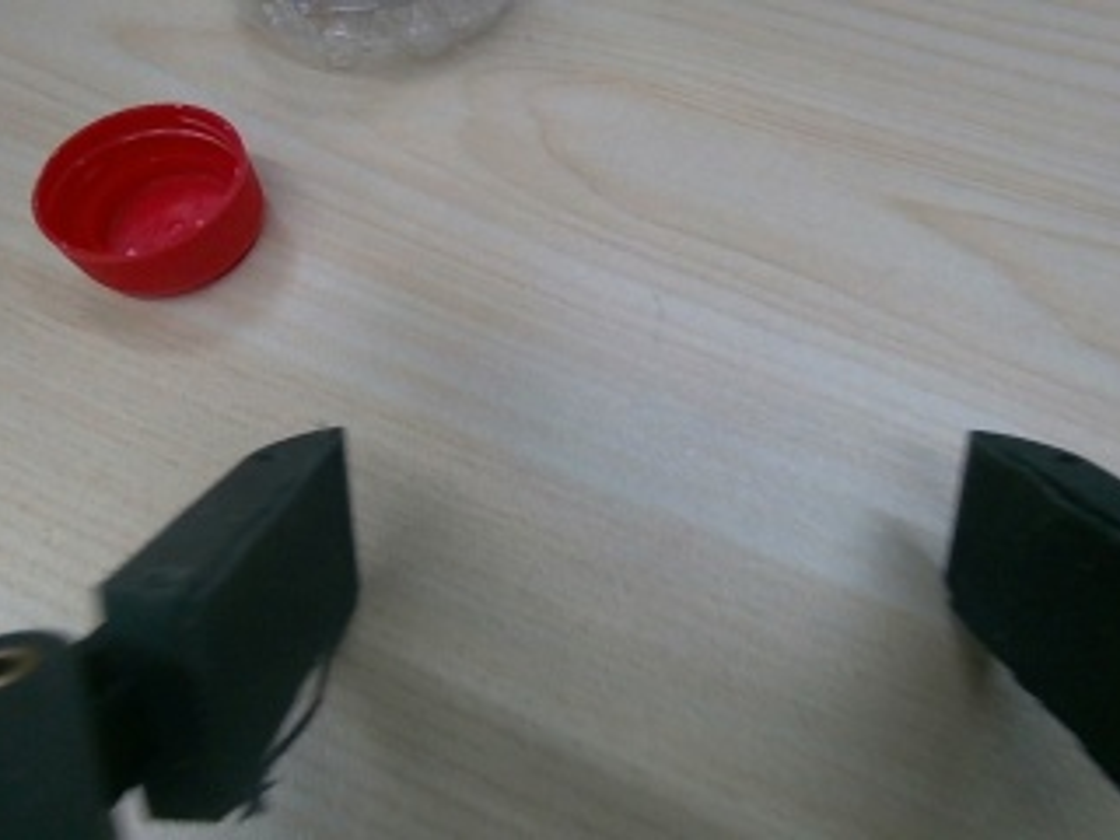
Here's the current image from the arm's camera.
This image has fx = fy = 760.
To grasp the cap, the gripper must open about 33 millimetres.
The camera's distance to the cap comes out to 129 millimetres.
